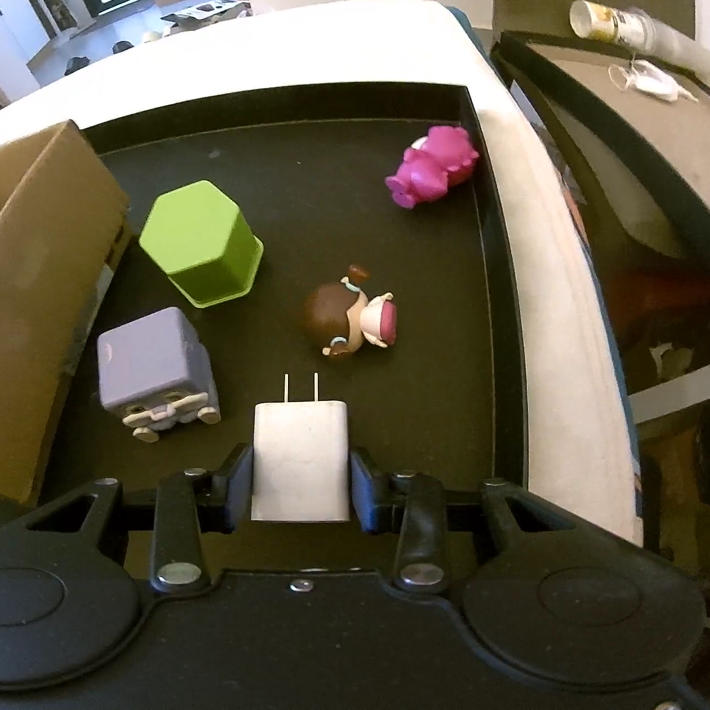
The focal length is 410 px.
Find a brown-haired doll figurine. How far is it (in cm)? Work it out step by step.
Pixel: (340, 318)
Edge pixels: (303, 318), (390, 302)
Apparent size = √((390 - 303)² + (318 - 302)²) = 88 px
Actual size ≈ 4.1 cm
Depth = focal length · actual size / apparent size = 410 · 4.1 / 88 = 19.1 cm
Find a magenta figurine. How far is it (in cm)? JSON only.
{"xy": [439, 161], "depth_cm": 21.1}
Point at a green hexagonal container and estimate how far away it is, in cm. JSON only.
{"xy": [196, 236], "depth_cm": 18.7}
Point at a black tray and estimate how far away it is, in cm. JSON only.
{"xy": [304, 158], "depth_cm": 26.8}
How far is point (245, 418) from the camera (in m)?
0.199
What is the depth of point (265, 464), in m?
0.138
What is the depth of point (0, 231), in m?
0.154
